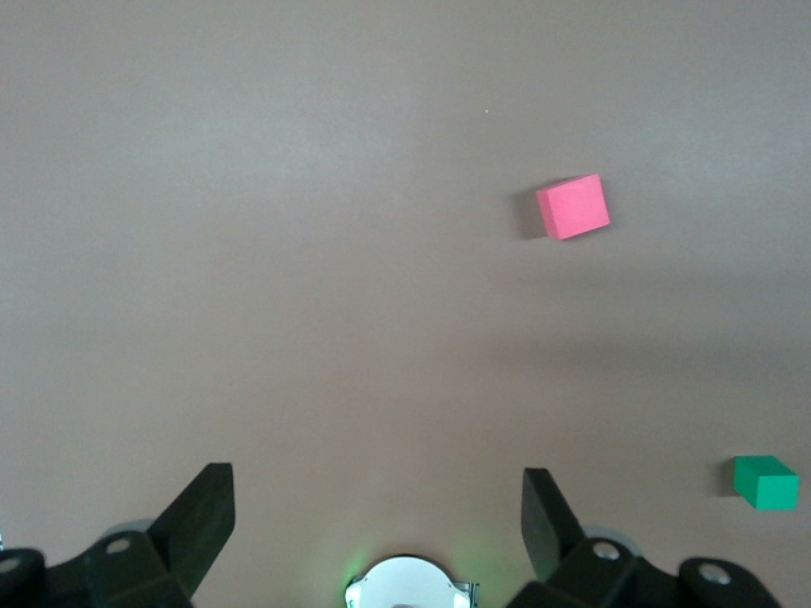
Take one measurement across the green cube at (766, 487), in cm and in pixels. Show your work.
Physical span: about 6.9 cm
Edge pixels: (766, 456), (766, 509)
Apparent span = 509 - 456 = 53 px
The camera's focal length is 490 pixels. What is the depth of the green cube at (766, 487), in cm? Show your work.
Depth = focal length * physical span / apparent span = 490 * 6.9 / 53 = 63.8 cm
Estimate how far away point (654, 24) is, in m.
0.563
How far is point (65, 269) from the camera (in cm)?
66.9
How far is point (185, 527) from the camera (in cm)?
11.9
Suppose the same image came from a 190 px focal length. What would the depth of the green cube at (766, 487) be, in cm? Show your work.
Depth = focal length * physical span / apparent span = 190 * 6.9 / 53 = 24.7 cm
